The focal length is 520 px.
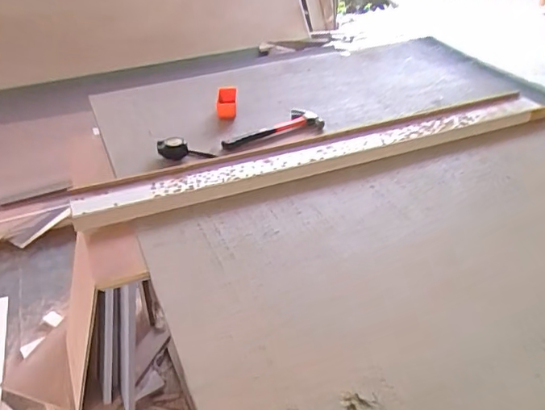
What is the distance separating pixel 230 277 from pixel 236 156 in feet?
1.23

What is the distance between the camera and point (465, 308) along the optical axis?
79.5cm

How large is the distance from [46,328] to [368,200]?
1.28 m

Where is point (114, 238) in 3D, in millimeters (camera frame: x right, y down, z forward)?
(-283, 60, 929)

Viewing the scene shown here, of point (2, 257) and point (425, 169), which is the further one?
point (2, 257)

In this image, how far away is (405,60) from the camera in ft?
5.79

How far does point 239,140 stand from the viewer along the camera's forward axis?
1282 mm

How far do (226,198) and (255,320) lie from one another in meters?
0.34

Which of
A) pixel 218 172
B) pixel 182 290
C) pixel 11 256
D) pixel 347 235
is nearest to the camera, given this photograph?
pixel 182 290

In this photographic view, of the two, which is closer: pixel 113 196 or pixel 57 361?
pixel 113 196

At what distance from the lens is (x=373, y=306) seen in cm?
78.7

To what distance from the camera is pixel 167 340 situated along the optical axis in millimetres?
1757

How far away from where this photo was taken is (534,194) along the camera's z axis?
1.06 m

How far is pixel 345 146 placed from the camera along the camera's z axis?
120.5cm

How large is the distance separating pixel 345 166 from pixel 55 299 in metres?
1.30

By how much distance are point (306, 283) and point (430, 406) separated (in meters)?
0.26

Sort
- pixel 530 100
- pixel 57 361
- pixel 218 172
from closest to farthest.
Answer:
1. pixel 218 172
2. pixel 530 100
3. pixel 57 361

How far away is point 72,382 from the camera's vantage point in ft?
5.01

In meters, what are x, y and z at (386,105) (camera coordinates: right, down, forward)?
(0.337, -0.294, 1.530)

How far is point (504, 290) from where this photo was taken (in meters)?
0.83

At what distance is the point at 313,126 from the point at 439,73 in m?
0.59

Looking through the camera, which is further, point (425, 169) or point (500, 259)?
point (425, 169)

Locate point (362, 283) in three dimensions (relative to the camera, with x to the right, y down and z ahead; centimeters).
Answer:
(14.3, 12.5, 82.4)
